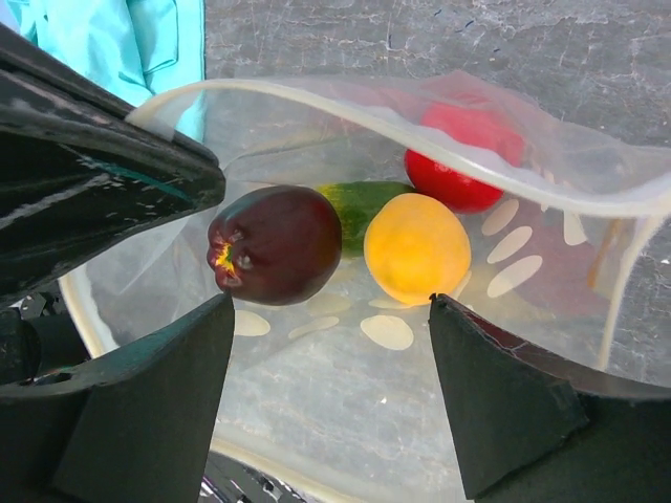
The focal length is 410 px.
Q: Tell me if the orange at (415,241) is wider than 10 cm. Reply YES or NO.
A: NO
Q: How wide does the red fruit at (276,241) measure?
A: Approximately 7.7 cm
Q: Tell me how far it is between the bag at (325,392) and the orange at (415,241).
A: Approximately 19.6 cm
